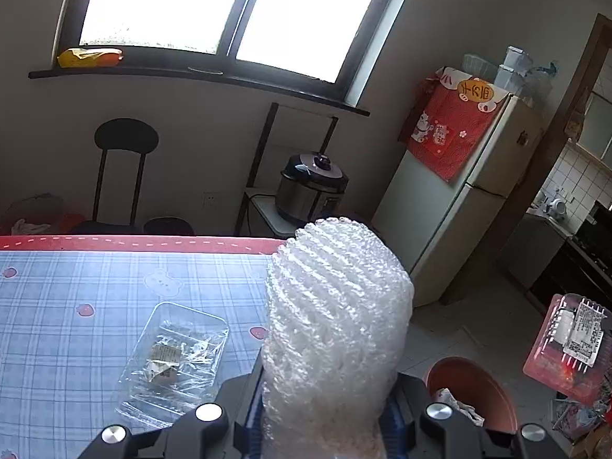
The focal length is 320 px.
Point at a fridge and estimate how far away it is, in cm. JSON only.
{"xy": [433, 222], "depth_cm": 158.7}
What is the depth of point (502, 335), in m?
2.161
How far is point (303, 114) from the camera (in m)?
1.385
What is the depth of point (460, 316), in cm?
213.3
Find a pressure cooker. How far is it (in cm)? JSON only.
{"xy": [311, 187], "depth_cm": 124.6}
